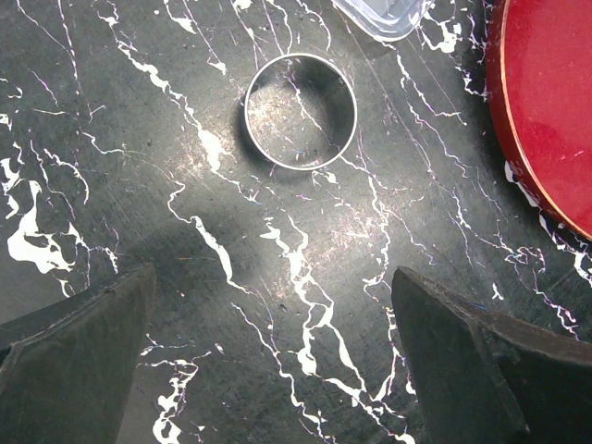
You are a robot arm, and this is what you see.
- How far away does the surface at [242, 100] sit from the point where this was shot (mm)? Roughly is fine. Digits only.
= 265
- Could you check if the surface at [354, 329] is closer to the camera than 200 mm? Yes or no?
= no
- Give the depth of the surface at [332, 299] relative to the camera. Answer in mm. Roughly is fine. Digits only.
= 287
- The surface at [383, 184] — depth (mm)? Roughly is fine. Digits only.
= 292
- Which is the more distant of the surface at [454, 284] and the surface at [68, 238]?
= surface at [454, 284]
